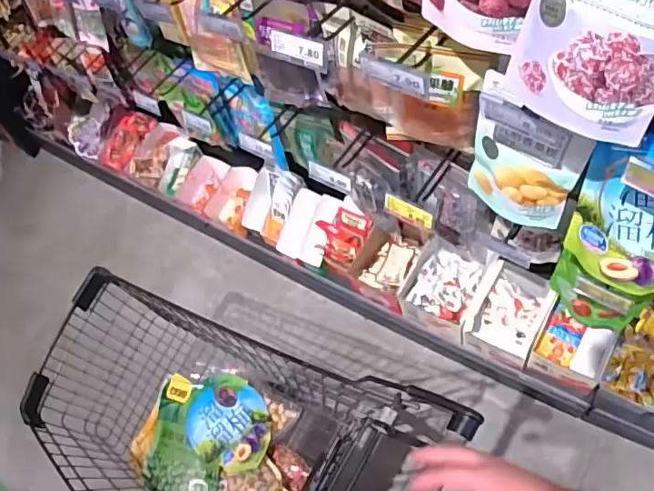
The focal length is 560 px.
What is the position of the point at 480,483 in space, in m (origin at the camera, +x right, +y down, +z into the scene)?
(0.126, 0.207, 0.443)

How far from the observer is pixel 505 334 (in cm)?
125.8

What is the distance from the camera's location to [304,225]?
148.8 centimetres

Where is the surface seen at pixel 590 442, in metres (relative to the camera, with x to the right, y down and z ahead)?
(0.652, 0.500, 1.237)

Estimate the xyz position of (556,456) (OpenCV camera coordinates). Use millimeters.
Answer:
(572, 543, 1272)

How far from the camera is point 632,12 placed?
0.400 metres

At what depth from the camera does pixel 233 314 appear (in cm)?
167.8

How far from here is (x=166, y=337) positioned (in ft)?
3.933

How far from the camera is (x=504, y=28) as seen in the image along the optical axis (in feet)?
1.839

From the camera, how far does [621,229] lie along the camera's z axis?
672mm

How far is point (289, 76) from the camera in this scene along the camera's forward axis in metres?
0.958

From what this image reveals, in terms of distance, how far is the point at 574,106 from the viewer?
0.491 meters
